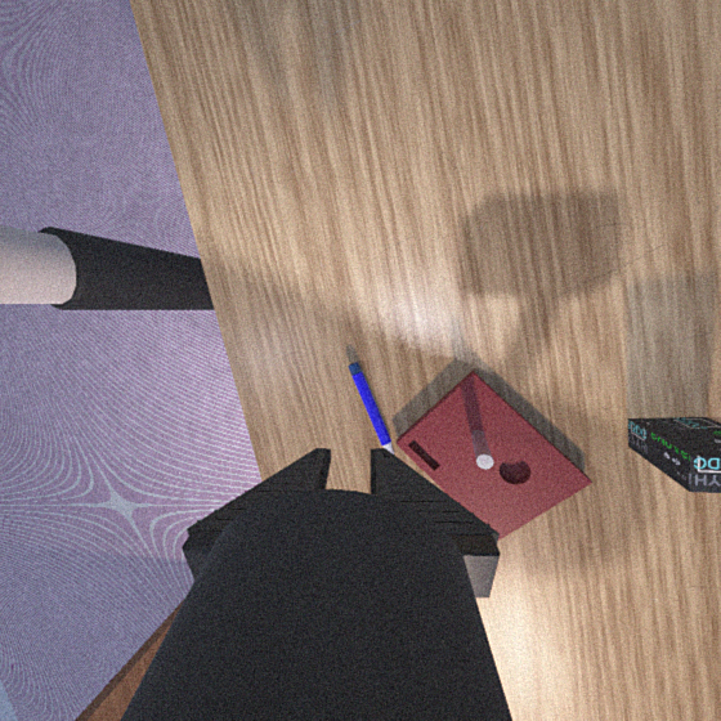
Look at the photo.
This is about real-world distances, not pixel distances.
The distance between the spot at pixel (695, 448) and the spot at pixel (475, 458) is 11.6 cm.
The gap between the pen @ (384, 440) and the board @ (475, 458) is 0.5 cm.
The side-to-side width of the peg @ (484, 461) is 1.0 cm.
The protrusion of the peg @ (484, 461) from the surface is 3.8 cm.
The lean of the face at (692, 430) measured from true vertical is 0°.
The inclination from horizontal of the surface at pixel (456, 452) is 0°.
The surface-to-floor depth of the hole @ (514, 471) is 0.8 cm.
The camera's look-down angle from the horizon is 70°.
